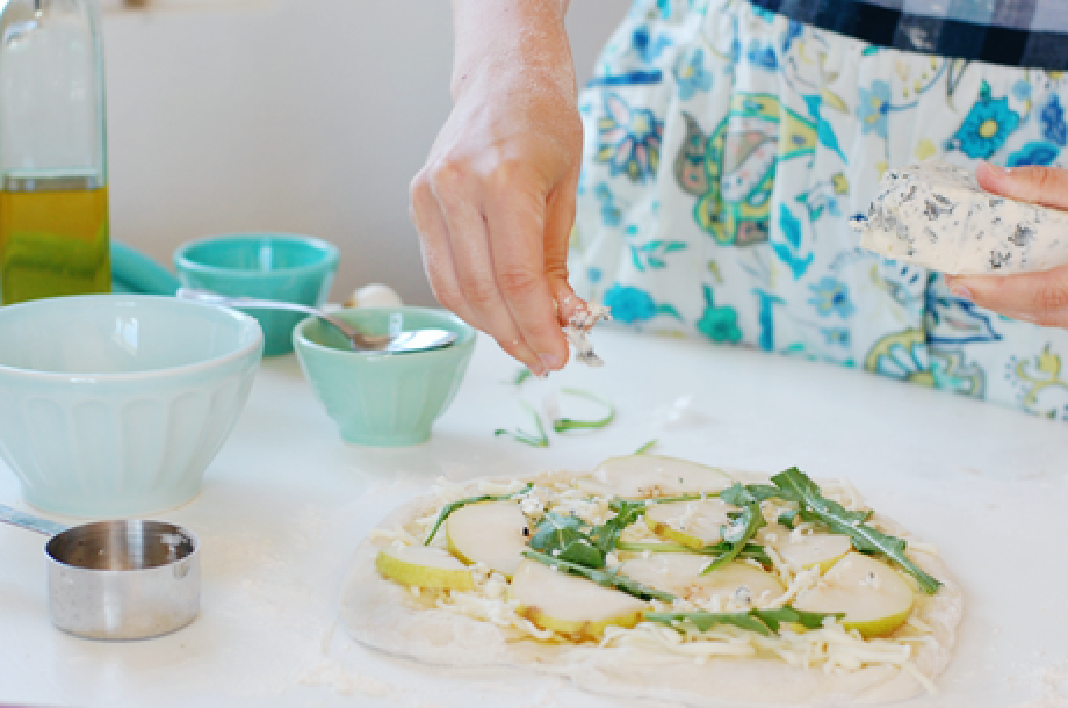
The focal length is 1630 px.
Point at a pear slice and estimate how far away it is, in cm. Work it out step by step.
Pixel: (704, 586)
Opposite edges: (623, 565), (783, 590)
Size in the image = √((783 − 623)² + (590 − 565)²) = 162 px
Actual size ≈ 7.7 cm
Depth = focal length × actual size / size in the image = 1630 × 7.7 / 162 = 77.5 cm
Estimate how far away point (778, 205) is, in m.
1.160
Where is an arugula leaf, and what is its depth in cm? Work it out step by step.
Pixel: (746, 618)
Opposite edges: (644, 618), (843, 616)
Size in the image = √((843 − 644)² + (618 − 616)²) = 199 px
Actual size ≈ 9.0 cm
Depth = focal length × actual size / size in the image = 1630 × 9.0 / 199 = 73.7 cm
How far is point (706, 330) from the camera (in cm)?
121.8
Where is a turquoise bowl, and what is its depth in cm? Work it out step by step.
Pixel: (381, 377)
Opposite edges: (305, 372), (463, 377)
Size in the image = √((463 − 305)² + (377 − 372)²) = 158 px
Actual size ≈ 9.1 cm
Depth = focal length × actual size / size in the image = 1630 × 9.1 / 158 = 93.9 cm
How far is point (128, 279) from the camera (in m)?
1.155
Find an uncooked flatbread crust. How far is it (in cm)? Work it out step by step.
Pixel: (630, 662)
Opposite edges: (342, 616), (941, 672)
Size in the image = √((941 − 342)² + (672 − 616)²) = 602 px
Actual size ≈ 26.8 cm
Depth = focal length × actual size / size in the image = 1630 × 26.8 / 602 = 72.6 cm
